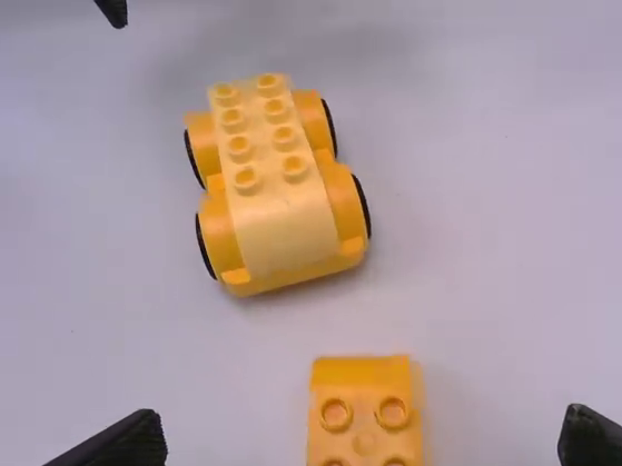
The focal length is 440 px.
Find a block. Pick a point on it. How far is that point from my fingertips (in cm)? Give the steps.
Where the fingertips would meet: pixel (360, 432), depth ≈ 9.5 cm
Block: pixel (366, 446), depth ≈ 11.5 cm
Ahead = object depth - fingertip depth = 11.5 - 9.5 = 2.0 cm
Right of the fingertips ≈ 0.2 cm
Down from the fingertips ≈ 1.1 cm
Distance = √(ahead² + right² + down²) = √(2.0² + 0.2² + 1.1²) = 2.3 cm
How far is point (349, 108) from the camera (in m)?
0.23
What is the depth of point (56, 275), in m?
0.18
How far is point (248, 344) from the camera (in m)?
0.16
